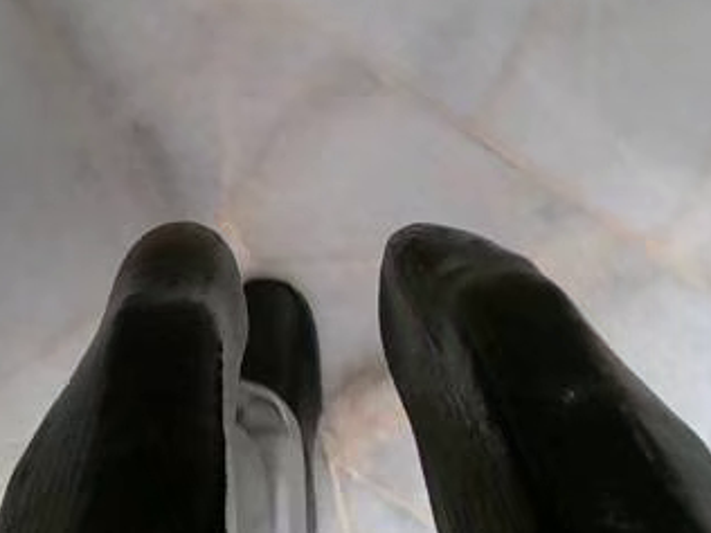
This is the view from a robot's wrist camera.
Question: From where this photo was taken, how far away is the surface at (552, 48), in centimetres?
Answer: Close to 65.8 centimetres.

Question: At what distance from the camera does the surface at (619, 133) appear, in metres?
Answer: I'd say 0.661 metres.

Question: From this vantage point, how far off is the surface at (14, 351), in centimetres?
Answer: That's 64.4 centimetres.

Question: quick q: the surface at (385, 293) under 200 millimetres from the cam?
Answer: yes

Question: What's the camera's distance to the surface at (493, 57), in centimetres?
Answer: 65.6 centimetres from the camera.

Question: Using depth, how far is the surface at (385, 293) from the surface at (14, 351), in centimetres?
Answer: Estimated: 59.9 centimetres.

